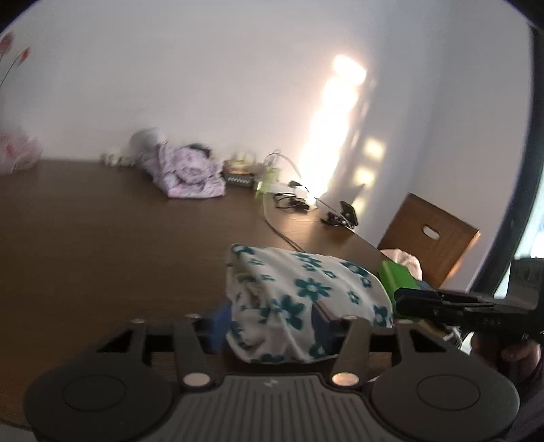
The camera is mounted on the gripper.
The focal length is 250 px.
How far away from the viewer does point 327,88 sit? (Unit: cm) 83.8 centimetres.
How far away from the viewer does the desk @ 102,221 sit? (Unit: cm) 33.3 centimetres.
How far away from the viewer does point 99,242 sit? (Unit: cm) 28.1 centimetres.
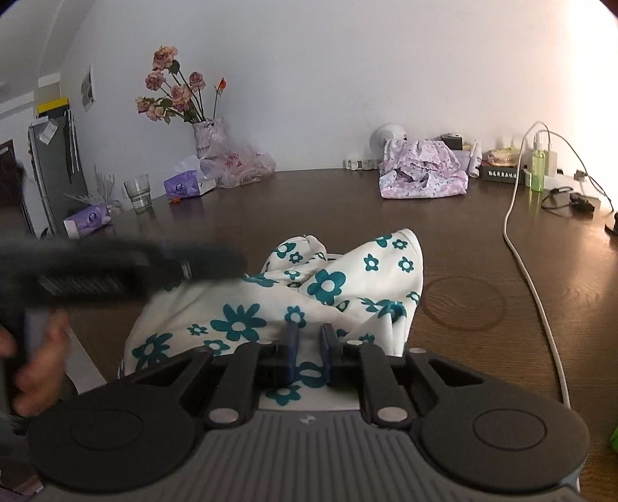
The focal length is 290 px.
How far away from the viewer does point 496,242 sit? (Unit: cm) 29.7 centimetres.
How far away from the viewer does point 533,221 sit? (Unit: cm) 33.5 centimetres.
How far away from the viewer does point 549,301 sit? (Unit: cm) 18.9 centimetres.
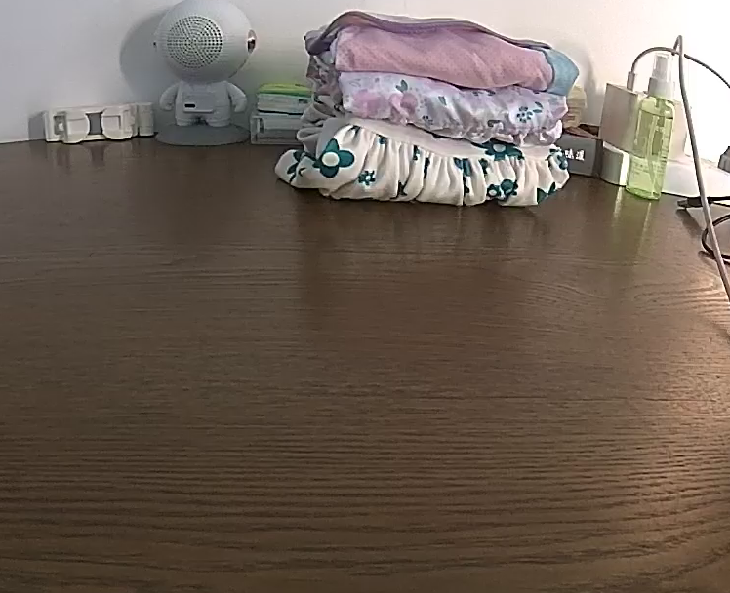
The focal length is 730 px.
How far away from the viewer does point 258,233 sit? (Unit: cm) 34.5 centimetres.
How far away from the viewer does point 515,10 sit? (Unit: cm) 68.4 centimetres.
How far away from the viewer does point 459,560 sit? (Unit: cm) 15.8 centimetres.
